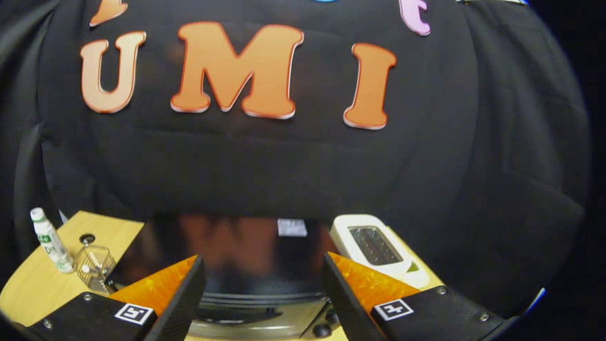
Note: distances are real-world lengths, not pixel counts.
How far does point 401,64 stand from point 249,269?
0.754m

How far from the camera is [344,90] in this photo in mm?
603

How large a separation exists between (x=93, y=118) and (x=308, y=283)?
772mm

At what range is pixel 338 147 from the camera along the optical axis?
65.7cm

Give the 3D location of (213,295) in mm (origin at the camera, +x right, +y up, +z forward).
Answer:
(-87, -153, 191)

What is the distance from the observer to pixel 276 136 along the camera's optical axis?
1.992ft

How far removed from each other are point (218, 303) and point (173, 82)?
0.586 meters

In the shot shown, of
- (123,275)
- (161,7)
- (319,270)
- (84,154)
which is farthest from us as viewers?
(84,154)

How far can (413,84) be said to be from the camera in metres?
0.646

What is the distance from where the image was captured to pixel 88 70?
0.394 meters

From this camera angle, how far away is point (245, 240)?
29.8 centimetres

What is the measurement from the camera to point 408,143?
0.708 meters

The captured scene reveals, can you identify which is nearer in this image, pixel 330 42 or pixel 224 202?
pixel 330 42

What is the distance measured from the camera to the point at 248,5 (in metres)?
0.459

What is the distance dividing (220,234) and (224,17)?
2.015 feet

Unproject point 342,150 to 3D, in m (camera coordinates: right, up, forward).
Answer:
(0.119, 0.068, 0.663)

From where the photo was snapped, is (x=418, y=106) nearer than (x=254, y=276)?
No

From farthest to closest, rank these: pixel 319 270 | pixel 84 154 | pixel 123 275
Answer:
pixel 84 154 > pixel 319 270 > pixel 123 275

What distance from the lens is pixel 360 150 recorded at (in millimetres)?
676

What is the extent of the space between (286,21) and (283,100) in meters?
0.270

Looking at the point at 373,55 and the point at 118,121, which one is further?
the point at 373,55

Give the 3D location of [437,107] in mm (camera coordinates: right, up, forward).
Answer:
(506, 254, 694)

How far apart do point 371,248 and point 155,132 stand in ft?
2.058
